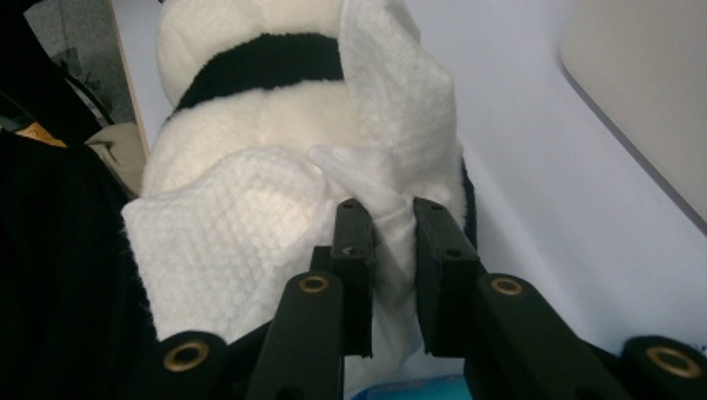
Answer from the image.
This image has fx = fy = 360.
How far into the scene is the spot at pixel 325,252, counting from the camera? Answer: 85 mm.
Could you estimate how far the spot at pixel 652,259 is from the camera? Answer: 205 mm.
Between the spot at pixel 302,237 and the spot at pixel 215,279, how far is it? Answer: 28 mm.
What depth would a depth sensor at the camera report for the spot at pixel 307,334? Answer: 56 mm.
Judging by depth only, is the spot at pixel 215,279 nearer to the viewer than the spot at pixel 299,317? Answer yes or no. Answer: No.
How far is the spot at pixel 302,237 from where the picture was taken? Answer: 100 mm.
